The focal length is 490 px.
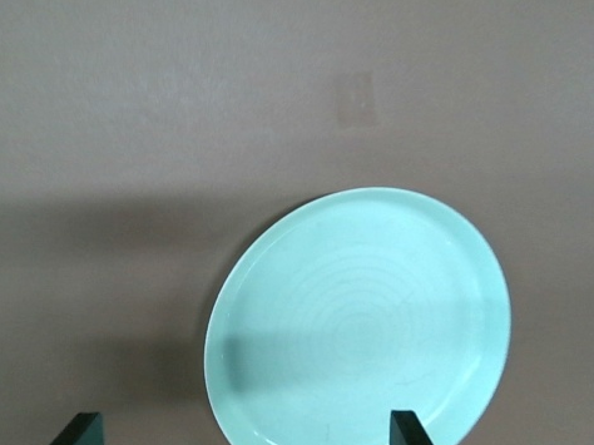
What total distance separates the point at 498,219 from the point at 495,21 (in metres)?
0.11

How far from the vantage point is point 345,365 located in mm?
289

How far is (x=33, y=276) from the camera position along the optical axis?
0.24 metres

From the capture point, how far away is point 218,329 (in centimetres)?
26.0

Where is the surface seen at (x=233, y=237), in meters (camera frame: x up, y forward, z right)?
(-0.008, 0.260, -0.034)

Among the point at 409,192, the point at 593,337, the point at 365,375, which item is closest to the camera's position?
the point at 409,192

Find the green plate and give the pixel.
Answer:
[359, 340]

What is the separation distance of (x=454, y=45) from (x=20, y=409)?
0.30 m

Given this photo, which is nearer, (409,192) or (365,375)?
(409,192)

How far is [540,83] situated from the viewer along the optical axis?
0.967ft

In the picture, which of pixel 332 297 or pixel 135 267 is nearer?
pixel 135 267

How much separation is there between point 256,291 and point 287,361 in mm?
47

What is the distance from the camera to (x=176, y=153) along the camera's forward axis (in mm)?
246

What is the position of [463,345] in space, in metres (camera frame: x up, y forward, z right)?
(-0.077, 0.306, 0.104)

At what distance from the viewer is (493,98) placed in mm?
288

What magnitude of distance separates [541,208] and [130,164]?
0.25 metres

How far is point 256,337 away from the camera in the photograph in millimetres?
271

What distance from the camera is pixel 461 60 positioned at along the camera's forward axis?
0.28 meters
